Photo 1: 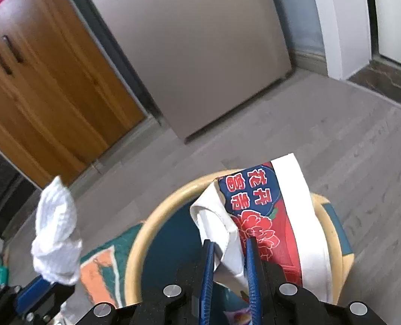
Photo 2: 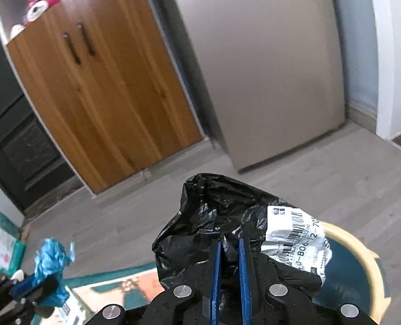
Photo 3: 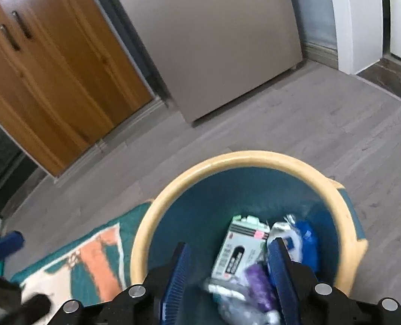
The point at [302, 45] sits 86.6 centimeters from the camera.
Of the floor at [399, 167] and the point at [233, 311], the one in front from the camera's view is the point at [233, 311].
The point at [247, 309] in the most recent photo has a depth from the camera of 31.4 centimeters.
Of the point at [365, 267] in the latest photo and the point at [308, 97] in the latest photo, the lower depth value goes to the point at [365, 267] in the latest photo.
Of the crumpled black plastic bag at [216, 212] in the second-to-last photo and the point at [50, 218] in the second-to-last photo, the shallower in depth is the crumpled black plastic bag at [216, 212] in the second-to-last photo.
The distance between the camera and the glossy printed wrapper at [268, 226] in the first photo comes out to 11.7 centimeters.
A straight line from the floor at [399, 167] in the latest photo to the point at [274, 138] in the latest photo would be 37.3 centimeters long.
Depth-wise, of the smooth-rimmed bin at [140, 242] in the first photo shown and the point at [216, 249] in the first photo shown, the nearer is the point at [216, 249] in the first photo shown.
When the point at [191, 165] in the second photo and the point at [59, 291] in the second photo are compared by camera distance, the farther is the point at [191, 165] in the second photo.
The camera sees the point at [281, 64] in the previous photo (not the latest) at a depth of 69.1 centimeters.
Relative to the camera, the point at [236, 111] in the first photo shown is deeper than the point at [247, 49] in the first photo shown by 12.5 centimeters.
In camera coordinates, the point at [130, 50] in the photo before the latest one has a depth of 77.5 centimeters.
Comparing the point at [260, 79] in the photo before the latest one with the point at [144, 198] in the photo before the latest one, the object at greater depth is the point at [144, 198] in the photo before the latest one.
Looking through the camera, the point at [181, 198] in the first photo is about 31.7 centimeters away.
